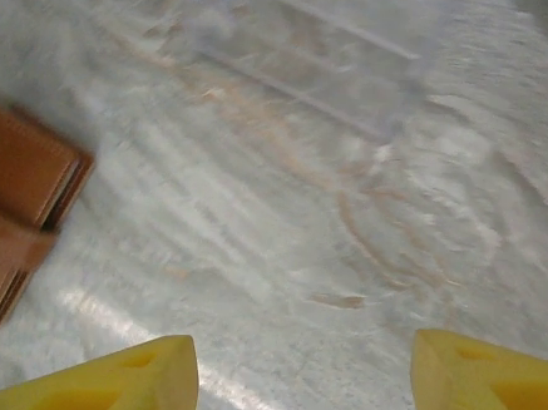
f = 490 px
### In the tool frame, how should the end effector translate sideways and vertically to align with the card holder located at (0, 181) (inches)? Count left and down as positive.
[5.6, 1.2]

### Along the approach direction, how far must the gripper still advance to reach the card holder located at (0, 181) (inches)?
5.4

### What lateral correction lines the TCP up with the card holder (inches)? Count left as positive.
5.6

